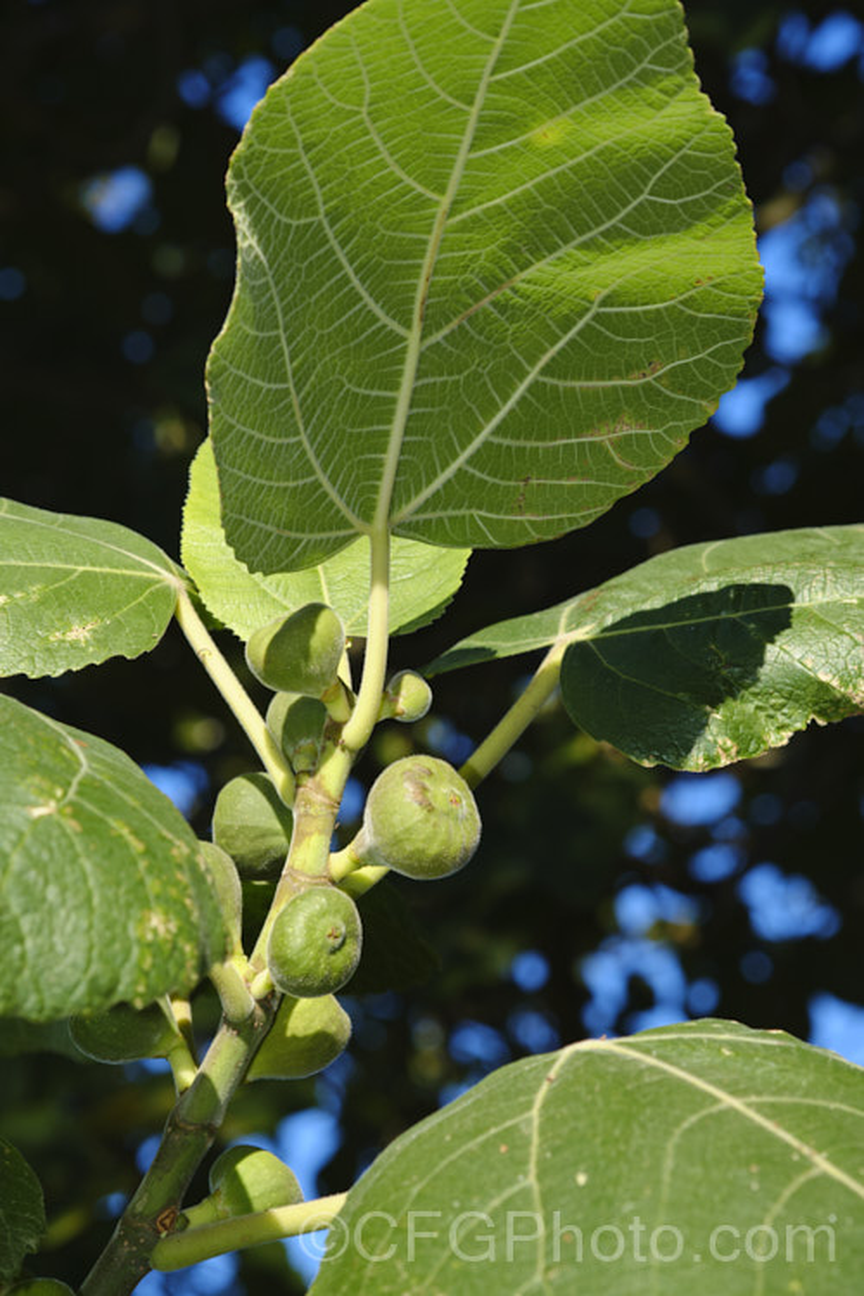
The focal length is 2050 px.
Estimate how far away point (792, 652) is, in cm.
65.0
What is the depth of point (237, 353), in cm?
54.2
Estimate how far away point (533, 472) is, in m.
0.594
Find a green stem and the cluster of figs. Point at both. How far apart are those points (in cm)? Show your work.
Green stem: pixel (374, 647), depth ≈ 57.3 cm
Cluster of figs: pixel (263, 832), depth ≈ 60.3 cm
Gap in the image plane ≈ 6.4 cm
Depth gap = 60.3 − 57.3 = 3.0 cm
Total distance = √(gap in the image plane² + depth gap²) = √(6.4² + 3.0²) = 7.1 cm
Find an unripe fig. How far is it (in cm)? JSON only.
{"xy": [420, 819], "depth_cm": 54.0}
